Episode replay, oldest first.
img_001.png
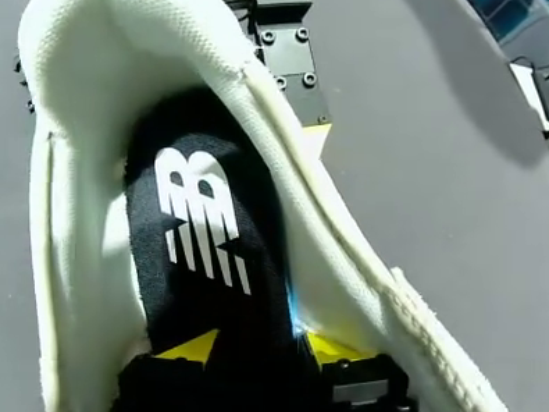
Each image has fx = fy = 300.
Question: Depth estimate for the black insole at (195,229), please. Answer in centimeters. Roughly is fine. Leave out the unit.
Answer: 11

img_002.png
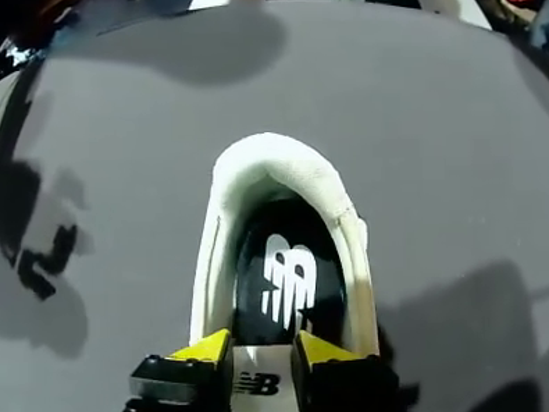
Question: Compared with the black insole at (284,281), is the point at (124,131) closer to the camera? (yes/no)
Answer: No

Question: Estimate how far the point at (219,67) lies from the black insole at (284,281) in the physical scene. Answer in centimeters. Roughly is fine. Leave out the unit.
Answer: 23

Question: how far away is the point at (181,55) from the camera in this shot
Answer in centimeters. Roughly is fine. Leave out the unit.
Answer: 28

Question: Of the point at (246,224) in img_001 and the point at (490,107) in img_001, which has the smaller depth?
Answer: point at (246,224) in img_001

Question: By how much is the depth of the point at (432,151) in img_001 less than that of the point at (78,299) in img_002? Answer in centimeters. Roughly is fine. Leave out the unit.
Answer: 4

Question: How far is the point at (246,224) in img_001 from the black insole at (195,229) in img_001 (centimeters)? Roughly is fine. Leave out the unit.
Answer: 2

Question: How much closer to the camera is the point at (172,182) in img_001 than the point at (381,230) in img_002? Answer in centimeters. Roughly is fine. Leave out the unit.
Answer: 9

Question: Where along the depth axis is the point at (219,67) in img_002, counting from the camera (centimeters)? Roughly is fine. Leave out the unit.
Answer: 27

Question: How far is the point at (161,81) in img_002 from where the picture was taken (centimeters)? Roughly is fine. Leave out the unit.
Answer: 28

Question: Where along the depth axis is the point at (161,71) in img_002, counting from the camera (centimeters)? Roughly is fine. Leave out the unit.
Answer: 28

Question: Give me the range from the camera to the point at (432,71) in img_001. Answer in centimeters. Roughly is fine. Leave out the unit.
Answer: 20

